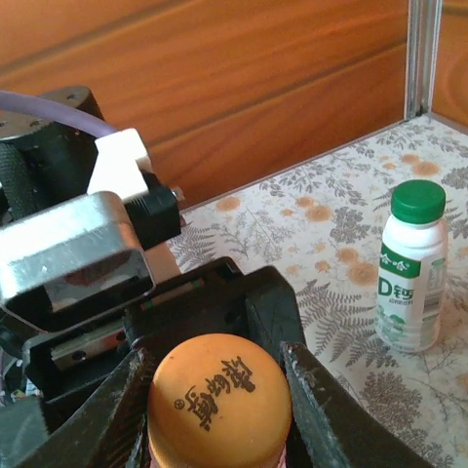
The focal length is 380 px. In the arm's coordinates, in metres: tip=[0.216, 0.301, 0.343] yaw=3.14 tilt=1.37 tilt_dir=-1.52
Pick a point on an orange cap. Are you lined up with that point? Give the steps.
Orange cap: pixel (217, 400)
Going straight down, the gripper lands at: (215, 364)
Offset right in the picture ~ 0.003 m
Offset up in the picture ~ -0.014 m
Picture right, in the arm's axes = (cos(yaw), sin(yaw)) = (cos(3.14), sin(3.14)) = (-1.000, 0.002)
Picture up, in the arm's axes = (-sin(yaw), cos(yaw)) = (-0.002, -1.000)
Move = offset right * picture right + offset up * picture up = 0.003 * (-1.000, 0.002) + (-0.014) * (-0.002, -1.000) = (-0.003, 0.014) m
Goal = tip + move = (0.216, 0.301) + (-0.003, 0.014) = (0.213, 0.315) m
Distance to move = sqrt((-0.003)**2 + 0.014**2) = 0.014 m
Lined up (within 0.02 m)? 0.014 < 0.02, so yes
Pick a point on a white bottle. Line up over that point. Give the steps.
White bottle: pixel (412, 287)
Going straight down, the gripper lands at: (215, 364)
Offset right in the picture ~ 0.135 m
Offset up in the picture ~ 0.185 m
Picture right, in the arm's axes = (cos(yaw), sin(yaw)) = (cos(3.14), sin(3.14)) = (-1.000, 0.002)
Picture up, in the arm's axes = (-sin(yaw), cos(yaw)) = (-0.002, -1.000)
Move = offset right * picture right + offset up * picture up = 0.135 * (-1.000, 0.002) + 0.185 * (-0.002, -1.000) = (-0.135, -0.185) m
Goal = tip + move = (0.216, 0.301) + (-0.135, -0.185) = (0.081, 0.116) m
Distance to move = sqrt((-0.135)**2 + (-0.185)**2) = 0.229 m
Lined up to begin with (within 0.02 m)? 0.229 >= 0.02, so no
